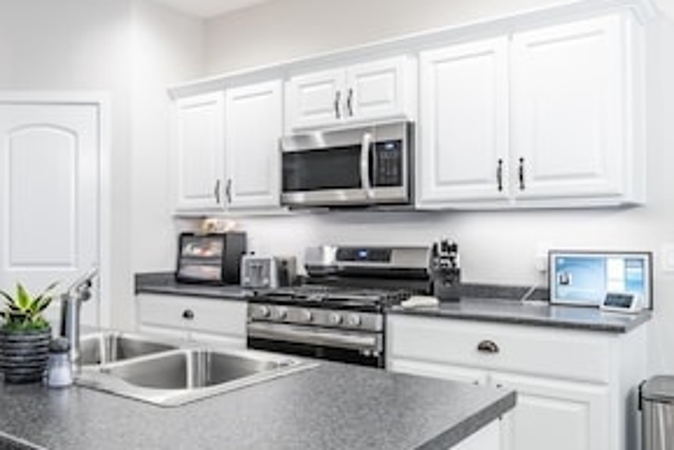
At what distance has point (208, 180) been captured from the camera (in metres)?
4.30

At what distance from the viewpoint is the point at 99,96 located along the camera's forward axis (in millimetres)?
4156

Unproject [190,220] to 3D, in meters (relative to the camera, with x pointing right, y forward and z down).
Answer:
(-1.06, 4.65, -0.03)

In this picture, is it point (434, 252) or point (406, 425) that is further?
point (434, 252)

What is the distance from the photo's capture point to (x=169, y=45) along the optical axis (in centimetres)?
455

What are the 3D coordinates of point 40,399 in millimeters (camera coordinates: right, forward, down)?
(-623, 1319, 368)

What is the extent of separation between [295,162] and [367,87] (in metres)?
0.60

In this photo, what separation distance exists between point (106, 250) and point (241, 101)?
50.7 inches

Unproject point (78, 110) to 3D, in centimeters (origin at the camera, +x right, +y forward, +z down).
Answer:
(-169, 414, -75)

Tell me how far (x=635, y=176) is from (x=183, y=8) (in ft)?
10.00

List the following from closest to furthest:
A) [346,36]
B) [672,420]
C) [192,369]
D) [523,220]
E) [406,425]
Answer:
1. [406,425]
2. [192,369]
3. [672,420]
4. [523,220]
5. [346,36]

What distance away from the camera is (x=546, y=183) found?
3.22m

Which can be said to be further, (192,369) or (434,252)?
(434,252)

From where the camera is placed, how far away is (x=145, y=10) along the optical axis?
4.36 meters

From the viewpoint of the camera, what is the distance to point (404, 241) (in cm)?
393

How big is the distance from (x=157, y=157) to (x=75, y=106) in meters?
0.63

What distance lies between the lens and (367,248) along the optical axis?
3855 mm

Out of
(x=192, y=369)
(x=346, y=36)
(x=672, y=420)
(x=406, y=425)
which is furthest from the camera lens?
(x=346, y=36)

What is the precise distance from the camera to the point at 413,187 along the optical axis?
3.56 m

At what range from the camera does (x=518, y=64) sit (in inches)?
129

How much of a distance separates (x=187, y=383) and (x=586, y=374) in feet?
5.36

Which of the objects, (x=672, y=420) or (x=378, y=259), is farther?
(x=378, y=259)

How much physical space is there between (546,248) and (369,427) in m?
2.47
